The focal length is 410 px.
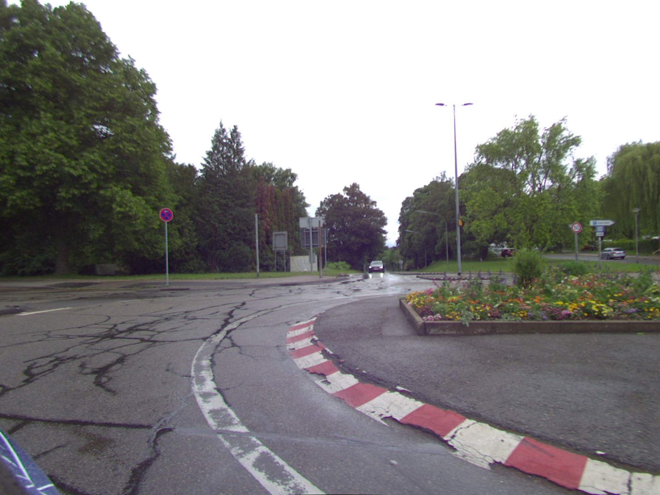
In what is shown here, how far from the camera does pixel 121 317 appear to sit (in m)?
9.56

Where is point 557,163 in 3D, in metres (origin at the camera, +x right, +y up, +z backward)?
(24.39, 8.76, -43.60)

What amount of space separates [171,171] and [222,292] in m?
23.6

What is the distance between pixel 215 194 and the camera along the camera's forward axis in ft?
118

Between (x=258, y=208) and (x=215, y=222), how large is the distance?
447 cm

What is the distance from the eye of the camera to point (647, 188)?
50051mm

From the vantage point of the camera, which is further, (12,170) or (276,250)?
(276,250)

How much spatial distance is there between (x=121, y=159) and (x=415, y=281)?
19.8 m

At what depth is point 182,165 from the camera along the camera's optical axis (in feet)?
116

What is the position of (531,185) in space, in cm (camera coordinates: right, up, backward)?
(2047, 613, -4135)

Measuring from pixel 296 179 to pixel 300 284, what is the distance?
36851 mm

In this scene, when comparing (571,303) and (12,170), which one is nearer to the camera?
(571,303)

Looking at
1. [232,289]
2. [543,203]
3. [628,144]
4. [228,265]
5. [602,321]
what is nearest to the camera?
[602,321]

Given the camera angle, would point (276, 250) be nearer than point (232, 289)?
No

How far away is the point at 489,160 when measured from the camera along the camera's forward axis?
145 ft

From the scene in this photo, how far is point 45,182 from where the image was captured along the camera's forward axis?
21348 millimetres

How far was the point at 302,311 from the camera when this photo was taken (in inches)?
398

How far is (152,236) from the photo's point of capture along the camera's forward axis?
27910 mm

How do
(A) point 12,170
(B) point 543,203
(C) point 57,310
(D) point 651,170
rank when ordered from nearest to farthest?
(C) point 57,310 < (A) point 12,170 < (B) point 543,203 < (D) point 651,170

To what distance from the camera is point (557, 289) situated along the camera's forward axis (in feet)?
23.4

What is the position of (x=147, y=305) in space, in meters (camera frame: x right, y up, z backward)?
(-5.10, -1.58, -11.64)

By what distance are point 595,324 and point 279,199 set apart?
4042 cm

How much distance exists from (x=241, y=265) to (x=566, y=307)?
30848mm
